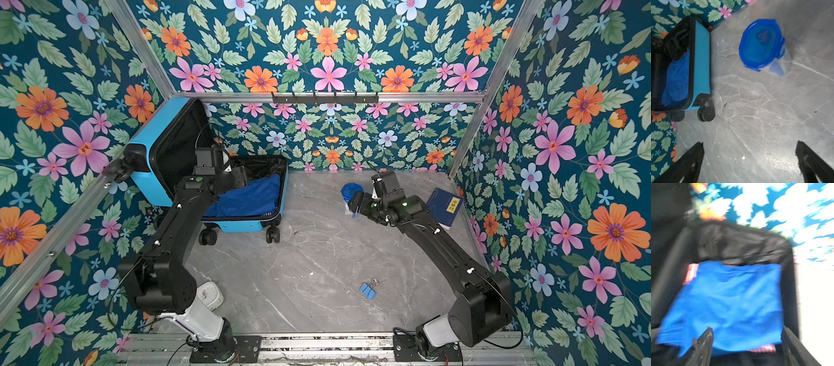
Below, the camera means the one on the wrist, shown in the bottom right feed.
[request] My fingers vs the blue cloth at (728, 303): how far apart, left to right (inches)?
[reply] left 2.1 in
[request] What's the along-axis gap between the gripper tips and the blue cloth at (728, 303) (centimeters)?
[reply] approximately 16.1 cm
